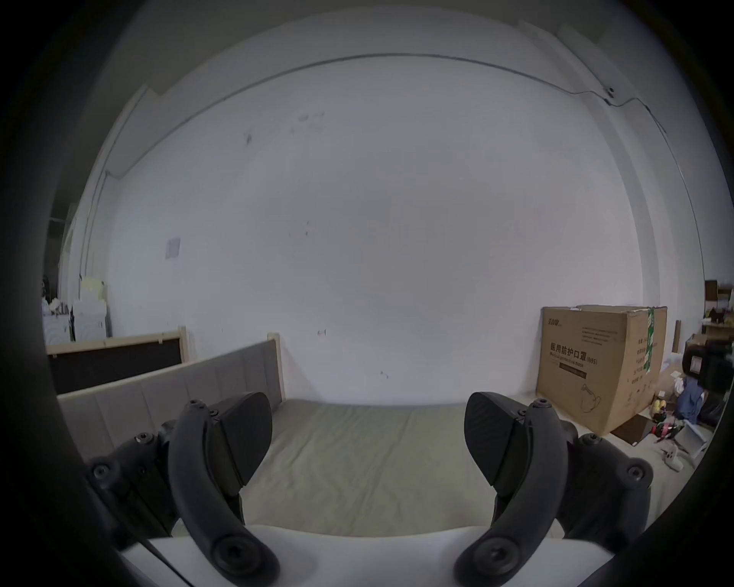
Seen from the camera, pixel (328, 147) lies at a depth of 116.2 cm.
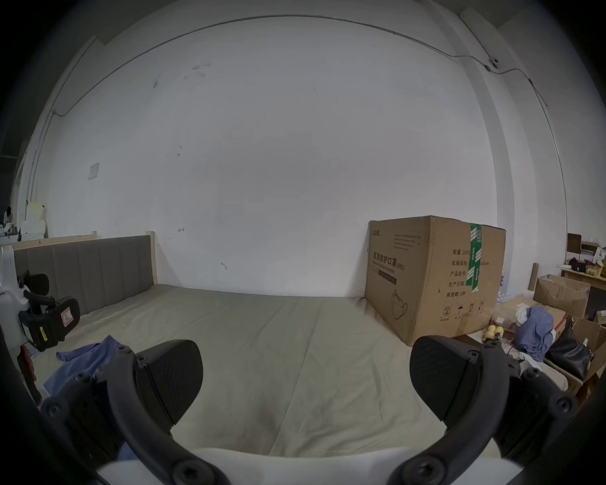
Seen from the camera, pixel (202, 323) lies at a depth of 70.9 cm.
